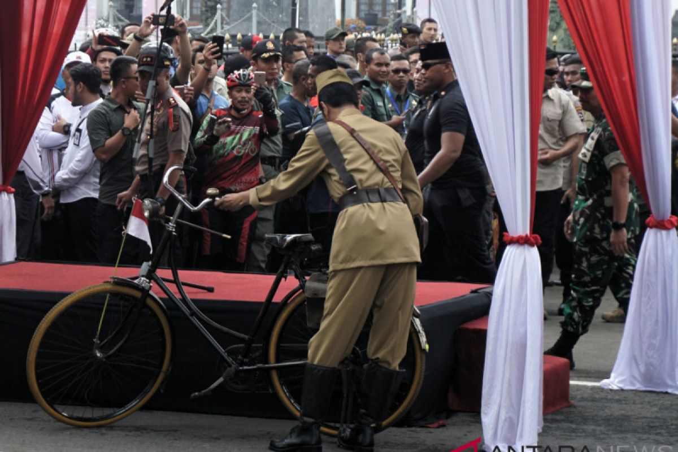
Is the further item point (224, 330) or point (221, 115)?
point (221, 115)

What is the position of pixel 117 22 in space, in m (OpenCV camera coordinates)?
(-5.27, -4.84, 48.19)

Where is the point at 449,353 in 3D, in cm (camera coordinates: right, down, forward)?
(60, 69, 1098)

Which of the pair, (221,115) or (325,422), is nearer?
(325,422)

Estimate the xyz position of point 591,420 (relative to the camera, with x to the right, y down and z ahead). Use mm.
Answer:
(1398, 1073, 11177)

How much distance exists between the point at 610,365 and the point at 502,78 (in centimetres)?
443

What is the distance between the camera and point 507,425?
991 centimetres

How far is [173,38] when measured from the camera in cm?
1846

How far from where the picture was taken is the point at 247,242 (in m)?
15.7

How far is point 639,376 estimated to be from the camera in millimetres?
12455

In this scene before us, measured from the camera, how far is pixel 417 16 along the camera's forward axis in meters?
39.4

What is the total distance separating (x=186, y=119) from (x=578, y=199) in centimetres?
294

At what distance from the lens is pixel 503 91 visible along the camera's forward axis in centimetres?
994

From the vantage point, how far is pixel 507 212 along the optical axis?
399 inches

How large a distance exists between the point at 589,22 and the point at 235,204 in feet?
8.98

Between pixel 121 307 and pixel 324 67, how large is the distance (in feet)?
16.7

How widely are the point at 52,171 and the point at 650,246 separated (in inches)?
249

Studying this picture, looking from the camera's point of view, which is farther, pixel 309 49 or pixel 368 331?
pixel 309 49

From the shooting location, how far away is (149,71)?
14.6 metres

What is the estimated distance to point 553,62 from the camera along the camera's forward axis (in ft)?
58.5

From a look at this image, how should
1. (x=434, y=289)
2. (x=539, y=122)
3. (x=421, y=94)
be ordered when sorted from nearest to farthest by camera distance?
(x=539, y=122) → (x=434, y=289) → (x=421, y=94)

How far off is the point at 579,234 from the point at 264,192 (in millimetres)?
3832

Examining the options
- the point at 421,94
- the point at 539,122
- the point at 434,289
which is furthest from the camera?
the point at 421,94
